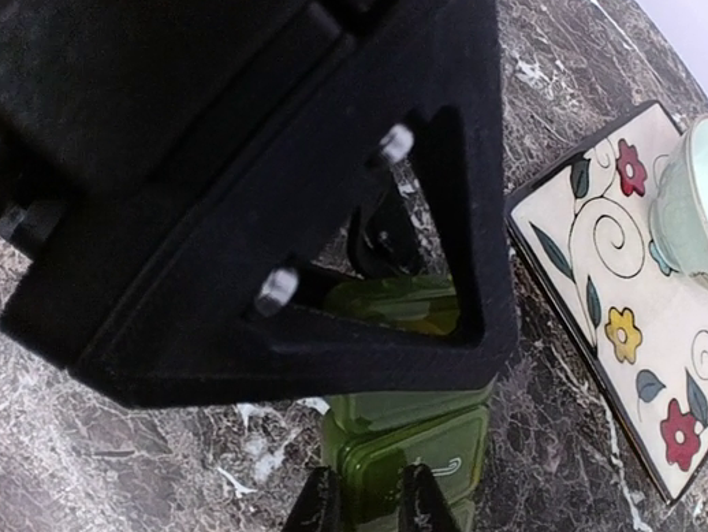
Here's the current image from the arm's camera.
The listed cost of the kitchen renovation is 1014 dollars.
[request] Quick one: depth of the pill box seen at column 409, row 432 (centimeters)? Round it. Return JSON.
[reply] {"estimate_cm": 9}
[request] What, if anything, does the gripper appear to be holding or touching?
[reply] Unclear; its fingertips are over a green container
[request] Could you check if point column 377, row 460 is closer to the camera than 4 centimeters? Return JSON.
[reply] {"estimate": false}
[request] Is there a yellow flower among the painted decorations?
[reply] Yes, there is one.
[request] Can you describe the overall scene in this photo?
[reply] A black gripper hangs over a dark marbled surface with white veins, above a green translucent container with lidded compartments. To the right is a white tile or tray decorated with flowers and swirls, with a pale bluish-green cup on it.
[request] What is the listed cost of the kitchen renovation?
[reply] The listed cost is 1014 dollars.
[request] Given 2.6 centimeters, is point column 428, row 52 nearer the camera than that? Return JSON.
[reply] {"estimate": false}
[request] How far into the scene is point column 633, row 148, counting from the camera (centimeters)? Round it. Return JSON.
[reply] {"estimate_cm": 27}
